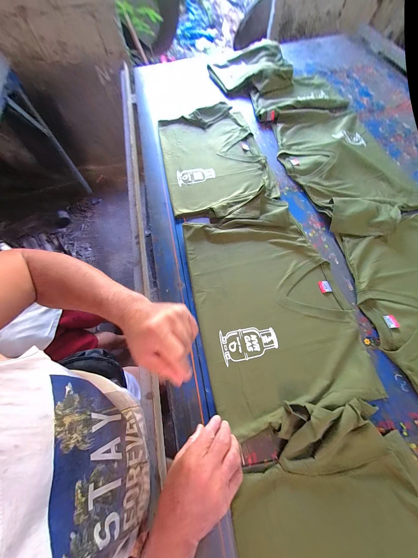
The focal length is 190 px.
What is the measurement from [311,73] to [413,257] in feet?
3.062

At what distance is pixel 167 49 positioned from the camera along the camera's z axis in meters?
1.588

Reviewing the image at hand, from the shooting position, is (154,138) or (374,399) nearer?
(374,399)

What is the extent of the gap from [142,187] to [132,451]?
26.54 inches

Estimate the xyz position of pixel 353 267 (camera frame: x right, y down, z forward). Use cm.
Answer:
(37.7, -3.0, 50.6)

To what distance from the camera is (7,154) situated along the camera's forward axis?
1637 mm

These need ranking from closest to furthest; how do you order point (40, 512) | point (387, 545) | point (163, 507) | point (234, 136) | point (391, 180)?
point (40, 512), point (163, 507), point (387, 545), point (391, 180), point (234, 136)

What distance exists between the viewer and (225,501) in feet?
0.923

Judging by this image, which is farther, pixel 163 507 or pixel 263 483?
pixel 263 483

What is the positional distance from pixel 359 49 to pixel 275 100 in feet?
2.037

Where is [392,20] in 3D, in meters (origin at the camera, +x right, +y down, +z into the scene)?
(1.171, -1.650, 1.243)

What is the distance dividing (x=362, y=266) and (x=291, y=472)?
1.578 ft

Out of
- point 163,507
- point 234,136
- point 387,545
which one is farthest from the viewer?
point 234,136

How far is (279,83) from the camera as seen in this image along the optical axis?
79.2cm

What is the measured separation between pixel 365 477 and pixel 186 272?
53.1 cm

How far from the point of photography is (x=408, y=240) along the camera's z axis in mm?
529

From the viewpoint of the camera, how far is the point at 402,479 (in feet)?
1.114

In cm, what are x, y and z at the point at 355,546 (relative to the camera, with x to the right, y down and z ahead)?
(24.2, 44.3, 32.2)

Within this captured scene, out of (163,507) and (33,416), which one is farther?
(163,507)

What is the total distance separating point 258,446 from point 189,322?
0.955 feet

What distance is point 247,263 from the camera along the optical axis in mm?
535

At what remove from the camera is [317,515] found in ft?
1.122

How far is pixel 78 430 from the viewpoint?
0.252 m
